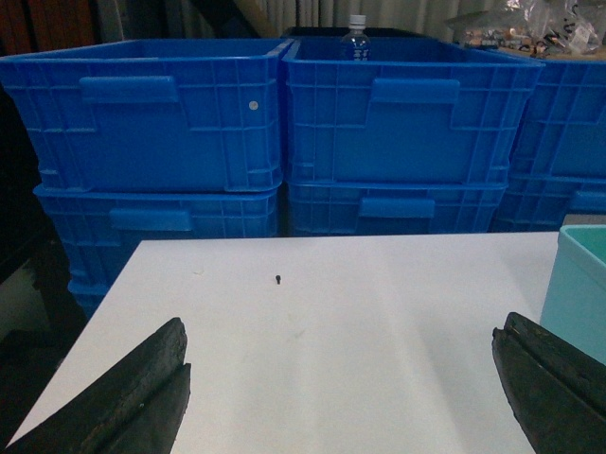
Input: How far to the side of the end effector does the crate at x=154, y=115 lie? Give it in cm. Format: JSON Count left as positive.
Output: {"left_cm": 18.7}
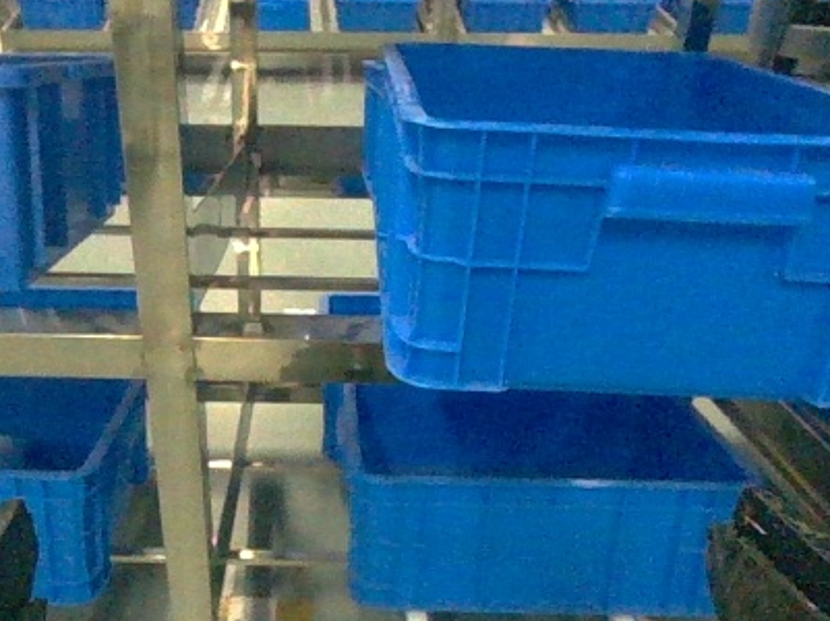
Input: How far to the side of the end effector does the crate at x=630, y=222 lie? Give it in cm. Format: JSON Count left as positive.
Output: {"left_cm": -16.3}
